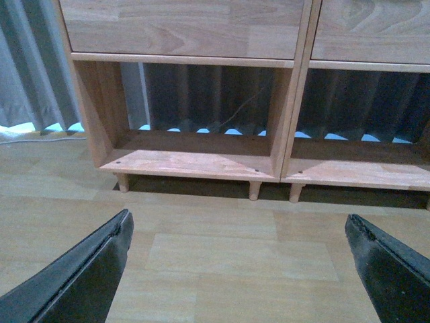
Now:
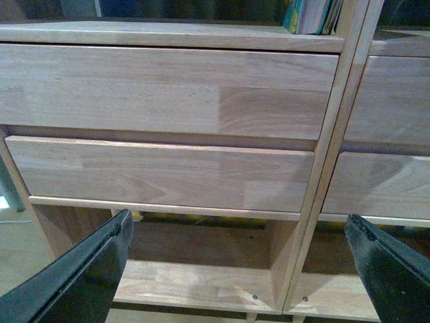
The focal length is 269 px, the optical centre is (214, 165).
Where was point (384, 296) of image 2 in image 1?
on the gripper
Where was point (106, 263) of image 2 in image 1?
on the gripper
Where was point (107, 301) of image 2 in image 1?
on the gripper
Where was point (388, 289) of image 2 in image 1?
on the gripper
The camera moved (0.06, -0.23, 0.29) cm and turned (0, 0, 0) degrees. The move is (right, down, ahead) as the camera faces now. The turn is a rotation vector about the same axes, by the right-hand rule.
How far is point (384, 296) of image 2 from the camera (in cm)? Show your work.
Match in image 1: it moves with the camera, so can't triangulate
Depth by eye ≈ 8.1 cm
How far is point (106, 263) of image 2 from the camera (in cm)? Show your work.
Match in image 1: it moves with the camera, so can't triangulate
Depth by eye ≈ 8.1 cm
